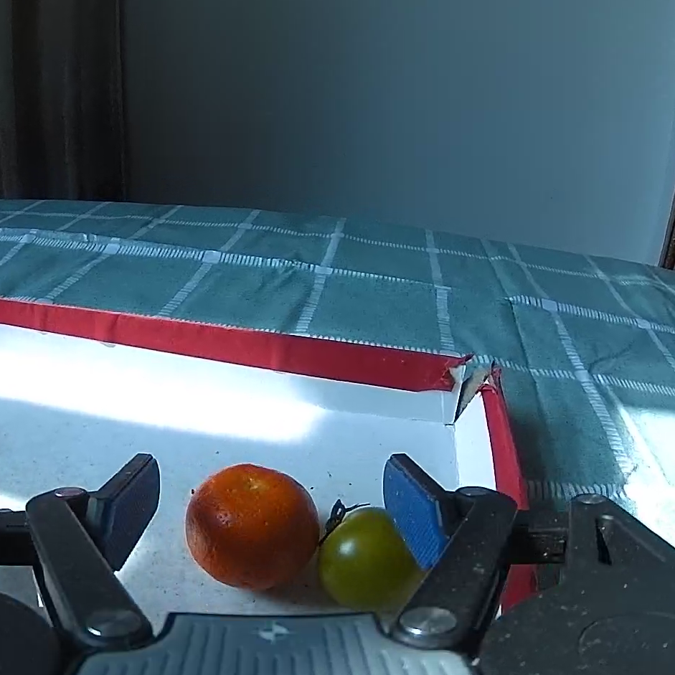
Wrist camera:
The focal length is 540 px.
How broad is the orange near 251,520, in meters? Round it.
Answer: 0.04 m
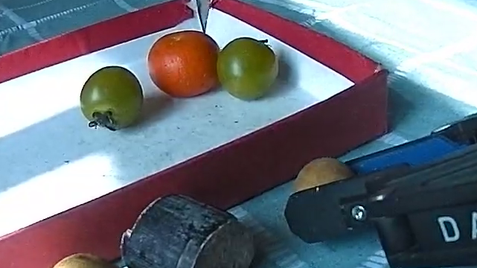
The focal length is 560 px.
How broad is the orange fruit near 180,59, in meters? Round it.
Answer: 0.04 m
